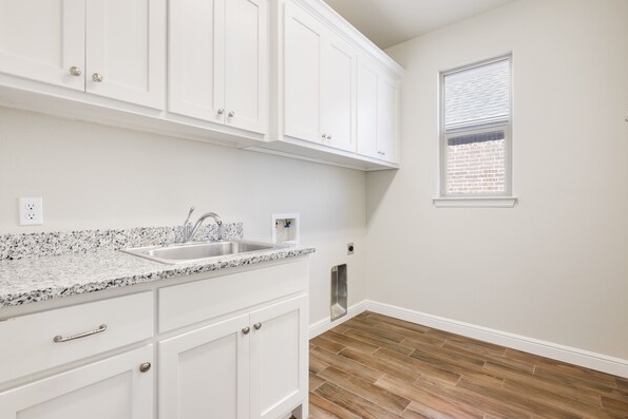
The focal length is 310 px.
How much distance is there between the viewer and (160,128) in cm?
159

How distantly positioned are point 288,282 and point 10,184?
1219 mm

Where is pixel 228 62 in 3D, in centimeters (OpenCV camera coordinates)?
(-44, -75, 160)

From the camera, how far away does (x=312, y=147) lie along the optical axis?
2049mm

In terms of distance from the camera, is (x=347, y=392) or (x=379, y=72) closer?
(x=347, y=392)

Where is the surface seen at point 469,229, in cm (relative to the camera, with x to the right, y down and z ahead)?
(133, 17, 264)

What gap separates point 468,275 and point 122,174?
2.63 m

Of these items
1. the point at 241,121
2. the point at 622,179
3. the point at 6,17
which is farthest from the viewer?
the point at 622,179

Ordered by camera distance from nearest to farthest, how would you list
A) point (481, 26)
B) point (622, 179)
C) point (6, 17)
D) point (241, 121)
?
point (6, 17) → point (241, 121) → point (622, 179) → point (481, 26)

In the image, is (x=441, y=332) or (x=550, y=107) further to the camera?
(x=441, y=332)

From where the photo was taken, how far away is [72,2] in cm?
113

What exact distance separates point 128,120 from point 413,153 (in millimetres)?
2334

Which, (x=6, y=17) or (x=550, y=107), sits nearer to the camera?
(x=6, y=17)

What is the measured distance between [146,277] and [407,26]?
9.46 ft

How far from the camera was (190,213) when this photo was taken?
1817mm

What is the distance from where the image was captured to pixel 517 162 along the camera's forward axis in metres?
2.40

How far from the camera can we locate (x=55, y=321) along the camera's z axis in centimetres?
87

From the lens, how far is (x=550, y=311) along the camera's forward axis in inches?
90.1

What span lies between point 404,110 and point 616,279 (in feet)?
6.76

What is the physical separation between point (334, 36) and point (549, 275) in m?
2.35

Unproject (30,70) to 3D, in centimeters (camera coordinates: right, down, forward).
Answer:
(-95, -47, 106)

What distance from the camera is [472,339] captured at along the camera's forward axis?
8.57 ft

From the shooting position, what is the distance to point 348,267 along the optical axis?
3.06 metres
